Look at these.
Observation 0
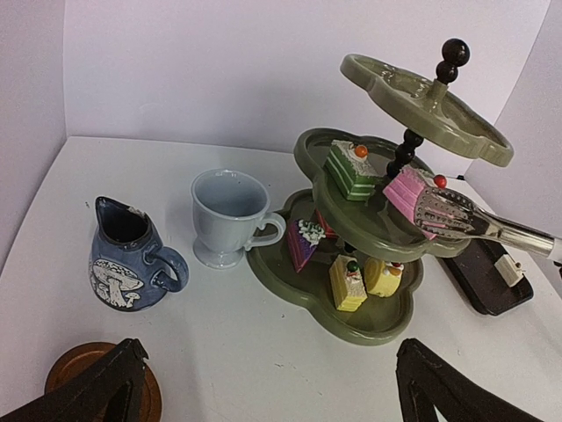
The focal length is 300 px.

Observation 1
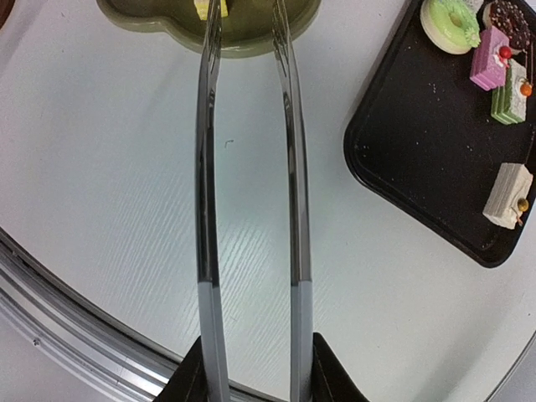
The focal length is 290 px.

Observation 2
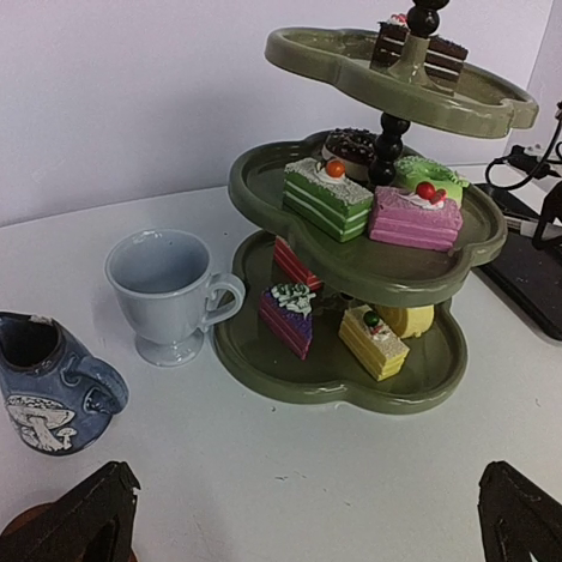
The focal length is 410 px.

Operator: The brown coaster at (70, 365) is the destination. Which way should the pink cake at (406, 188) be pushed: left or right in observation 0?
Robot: Left.
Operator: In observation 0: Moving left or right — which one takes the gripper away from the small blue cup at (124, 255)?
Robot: Right.
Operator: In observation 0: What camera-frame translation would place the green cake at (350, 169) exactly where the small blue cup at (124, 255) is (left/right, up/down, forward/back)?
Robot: Left 8.2 inches; down 3.1 inches; back 1.6 inches.
